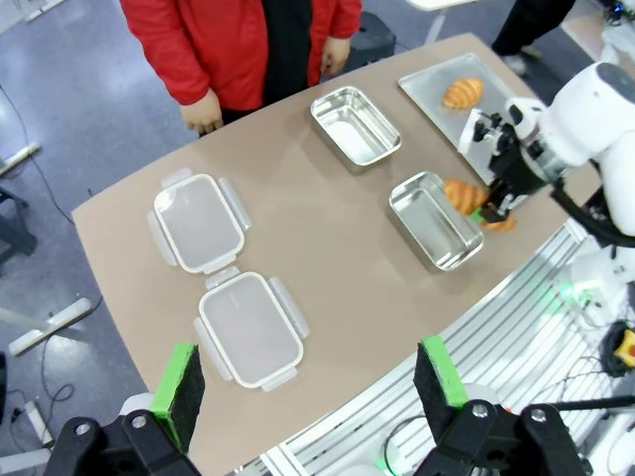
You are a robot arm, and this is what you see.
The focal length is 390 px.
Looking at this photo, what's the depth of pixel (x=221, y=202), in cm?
73.2

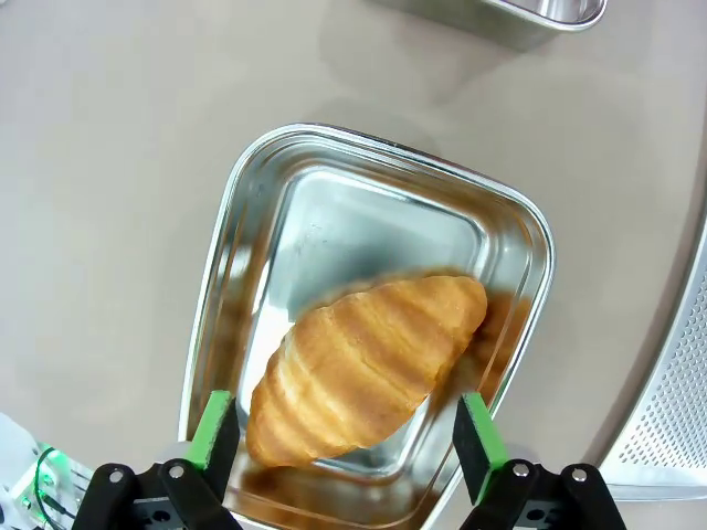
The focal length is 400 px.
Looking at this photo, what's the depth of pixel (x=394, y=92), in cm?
17.8

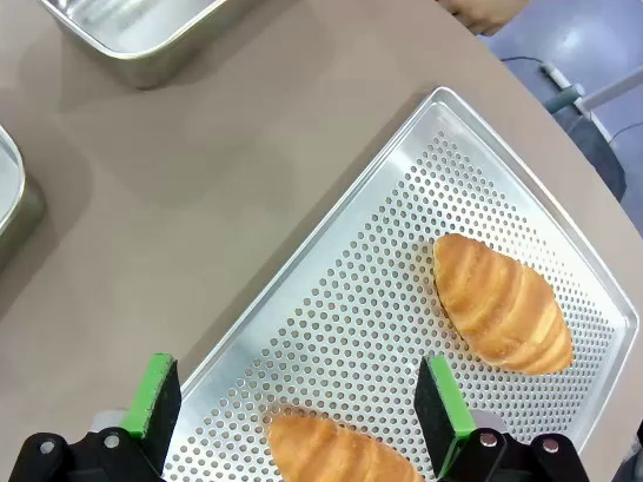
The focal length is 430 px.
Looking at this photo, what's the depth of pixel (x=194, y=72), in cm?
27.0

